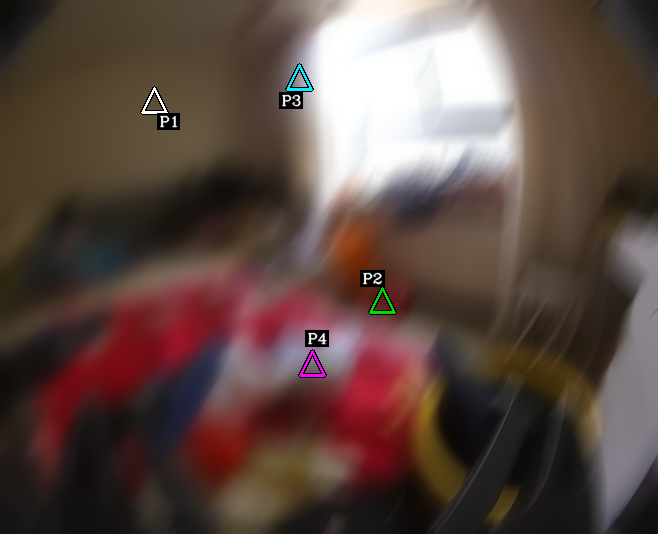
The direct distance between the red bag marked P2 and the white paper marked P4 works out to 1.3 metres.
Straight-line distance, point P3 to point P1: 1.6 metres.
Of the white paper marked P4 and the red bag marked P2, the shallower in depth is the white paper.
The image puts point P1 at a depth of 1.7 metres.
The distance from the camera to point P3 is 1.8 metres.
